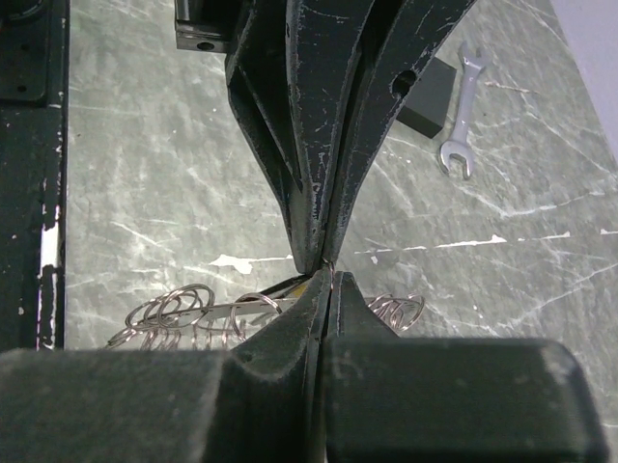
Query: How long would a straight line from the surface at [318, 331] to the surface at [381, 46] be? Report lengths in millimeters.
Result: That's roughly 75 millimeters.
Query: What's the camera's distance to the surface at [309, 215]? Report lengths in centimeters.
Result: Depth: 14.4 centimeters.
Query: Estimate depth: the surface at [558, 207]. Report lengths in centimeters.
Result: 51.3 centimeters, roughly.
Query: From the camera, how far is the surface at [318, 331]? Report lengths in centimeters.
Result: 9.2 centimeters, roughly.
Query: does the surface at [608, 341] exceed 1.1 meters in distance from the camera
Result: Nope.
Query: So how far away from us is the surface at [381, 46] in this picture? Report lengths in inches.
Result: Roughly 4.3 inches from the viewpoint.
